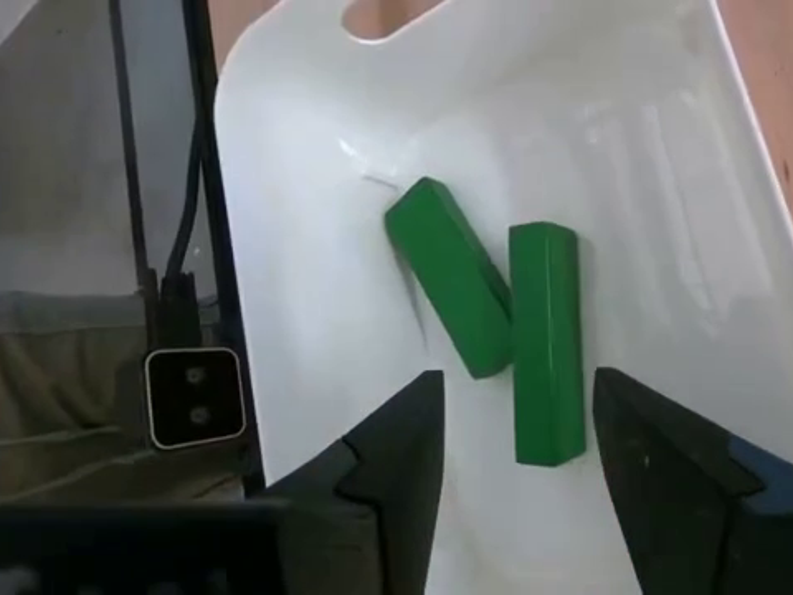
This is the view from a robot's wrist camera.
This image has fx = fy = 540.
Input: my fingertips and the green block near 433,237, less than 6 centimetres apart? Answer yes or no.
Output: no
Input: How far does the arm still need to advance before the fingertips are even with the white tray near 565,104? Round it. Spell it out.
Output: eleven centimetres
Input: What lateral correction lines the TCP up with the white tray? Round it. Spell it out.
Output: right: two centimetres
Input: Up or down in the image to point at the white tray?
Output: up
